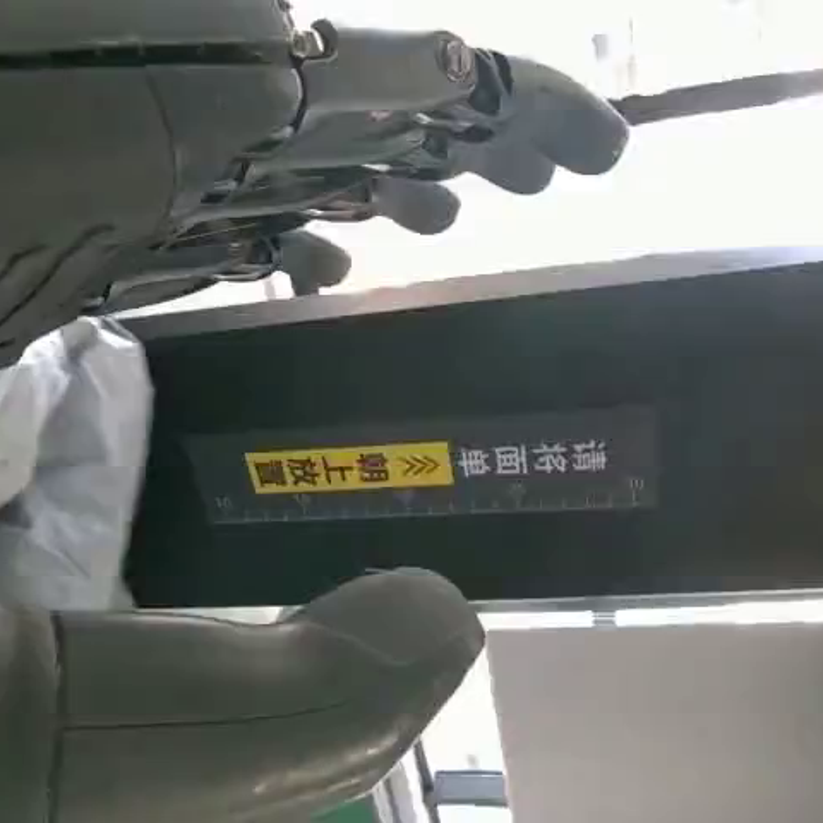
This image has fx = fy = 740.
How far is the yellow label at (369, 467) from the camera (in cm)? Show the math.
Physical span ≈ 8.9 cm
Opposite edges: (248, 475), (450, 463)
Span in pixels = √((450 - 248)² + (475 - 463)²) = 202 px
Distance from the camera = focal length · physical span / span in pixels = 740 · 8.9 / 202 = 32.6 cm
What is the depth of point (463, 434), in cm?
29.1
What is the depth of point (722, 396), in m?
0.27
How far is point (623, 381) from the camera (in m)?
0.27
